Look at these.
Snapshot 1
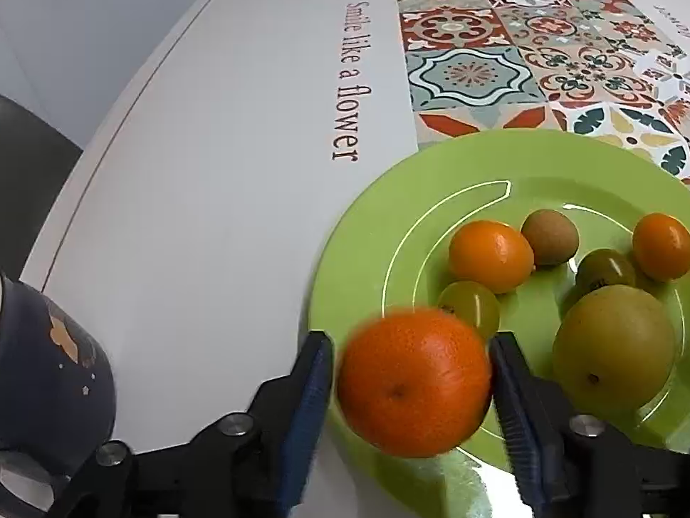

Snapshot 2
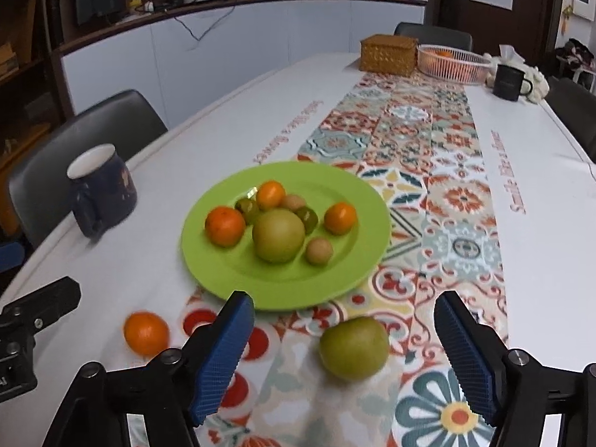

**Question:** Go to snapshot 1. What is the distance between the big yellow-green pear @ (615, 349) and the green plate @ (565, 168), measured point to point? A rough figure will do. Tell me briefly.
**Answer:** The 3D distance between the big yellow-green pear @ (615, 349) and the green plate @ (565, 168) comes to 13 centimetres.

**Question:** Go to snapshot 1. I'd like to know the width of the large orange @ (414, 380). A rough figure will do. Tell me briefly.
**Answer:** The large orange @ (414, 380) is approximately 4 centimetres in width.

